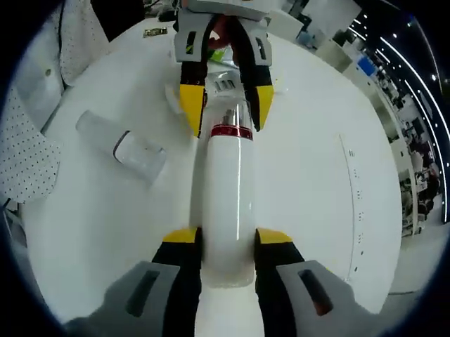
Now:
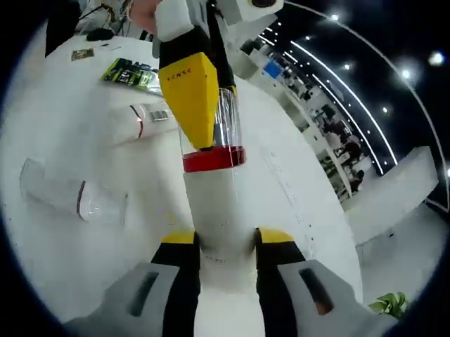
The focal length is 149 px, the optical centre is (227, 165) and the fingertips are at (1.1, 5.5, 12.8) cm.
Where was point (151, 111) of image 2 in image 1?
[216, 81]
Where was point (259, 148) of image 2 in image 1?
[339, 142]
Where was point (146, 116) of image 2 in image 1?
[212, 85]
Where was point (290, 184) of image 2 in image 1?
[361, 197]
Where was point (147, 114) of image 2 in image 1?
[213, 84]
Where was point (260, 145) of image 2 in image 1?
[342, 140]
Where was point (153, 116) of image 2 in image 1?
[218, 85]
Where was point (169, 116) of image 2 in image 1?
[236, 86]
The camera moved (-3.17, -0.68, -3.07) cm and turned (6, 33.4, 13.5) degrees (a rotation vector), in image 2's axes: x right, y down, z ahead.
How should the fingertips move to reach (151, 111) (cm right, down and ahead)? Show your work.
Match in image 1: (216, 81)
Lens distortion: too large to triangulate
Depth by eye: about 15.8 cm
Right of the camera: about -9.4 cm
Down from the camera: about -6.6 cm
From the fingertips = (right, down, depth) - fingertips = (-9.4, -6.6, 15.8) - (1.1, 5.5, 12.8) = (-10.5, -12.1, 3.0) cm
Would the fingertips close on that exact spot? no
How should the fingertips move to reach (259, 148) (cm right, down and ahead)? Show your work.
Match in image 1: (339, 142)
Lens distortion: too large to triangulate
Depth by eye: about 34.4 cm
Right of the camera = (x - centre x) * depth / focal length = (259 - 227) * 34.4 / 149 = 7.4 cm
Down from the camera = (y - centre y) * depth / focal length = (148 - 165) * 34.4 / 149 = -3.9 cm
From the fingertips = (right, down, depth) - fingertips = (7.4, -3.9, 34.4) - (1.1, 5.5, 12.8) = (6.3, -9.4, 21.6) cm
Would the fingertips close on that exact spot? no
